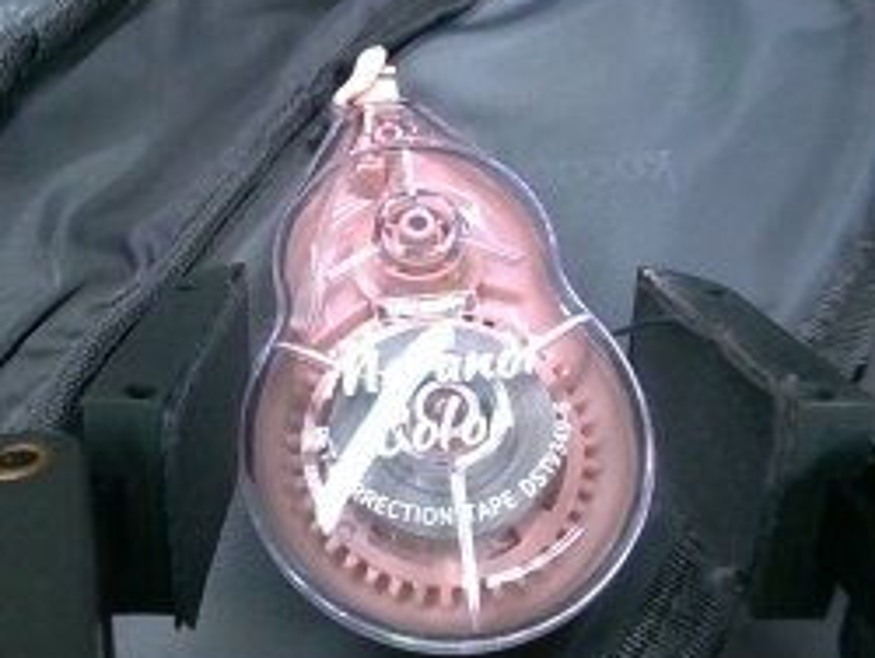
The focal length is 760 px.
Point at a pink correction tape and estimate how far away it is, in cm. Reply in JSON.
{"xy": [446, 435], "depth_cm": 7.8}
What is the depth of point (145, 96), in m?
0.12
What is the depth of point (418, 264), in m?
0.09
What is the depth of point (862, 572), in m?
0.07
